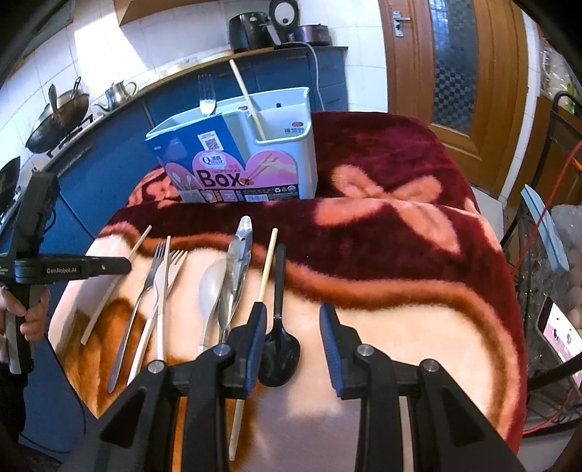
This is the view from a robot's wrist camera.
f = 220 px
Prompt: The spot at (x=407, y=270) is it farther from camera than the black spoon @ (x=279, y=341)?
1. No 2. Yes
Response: 2

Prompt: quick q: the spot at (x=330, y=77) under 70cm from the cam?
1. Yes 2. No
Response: 2

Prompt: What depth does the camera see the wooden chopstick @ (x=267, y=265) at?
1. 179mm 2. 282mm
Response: 1

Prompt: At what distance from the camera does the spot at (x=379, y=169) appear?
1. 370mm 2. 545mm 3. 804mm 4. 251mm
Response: 4

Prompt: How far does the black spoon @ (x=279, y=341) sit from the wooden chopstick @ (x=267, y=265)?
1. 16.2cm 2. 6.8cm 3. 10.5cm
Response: 2

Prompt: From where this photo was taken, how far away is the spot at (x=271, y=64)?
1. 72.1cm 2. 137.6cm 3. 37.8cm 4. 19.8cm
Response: 1

